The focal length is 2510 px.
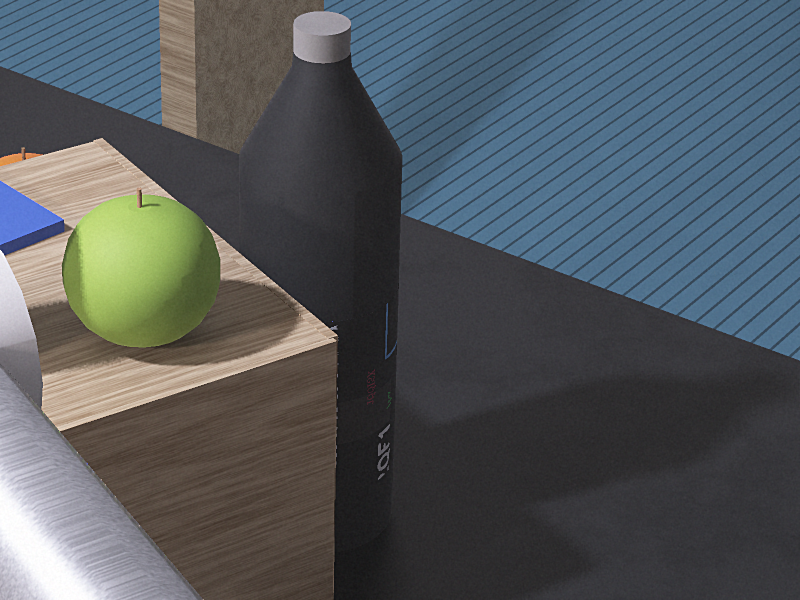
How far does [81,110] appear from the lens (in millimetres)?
1902

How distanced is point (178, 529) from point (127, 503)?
0.04 m

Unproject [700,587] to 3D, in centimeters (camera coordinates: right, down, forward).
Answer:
(16.9, 16.2, 141.5)

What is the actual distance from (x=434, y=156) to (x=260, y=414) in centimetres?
238.6

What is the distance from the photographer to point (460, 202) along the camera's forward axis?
352.6 cm

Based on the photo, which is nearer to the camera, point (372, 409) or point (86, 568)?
point (86, 568)

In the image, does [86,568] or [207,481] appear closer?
[86,568]

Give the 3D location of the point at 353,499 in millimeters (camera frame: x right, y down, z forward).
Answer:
(-26, 113, 1420)

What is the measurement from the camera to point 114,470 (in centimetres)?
123.6

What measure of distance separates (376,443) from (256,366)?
0.17m

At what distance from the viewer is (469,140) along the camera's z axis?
368.9 cm

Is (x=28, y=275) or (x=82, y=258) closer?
(x=82, y=258)

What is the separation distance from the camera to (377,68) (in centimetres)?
388.9

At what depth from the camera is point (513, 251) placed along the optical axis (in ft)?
11.19

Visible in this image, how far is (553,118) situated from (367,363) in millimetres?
2412

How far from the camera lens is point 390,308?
1377mm

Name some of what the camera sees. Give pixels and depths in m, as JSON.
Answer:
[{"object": "bottle", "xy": [334, 247], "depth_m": 1.330}]

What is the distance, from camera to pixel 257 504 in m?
1.30
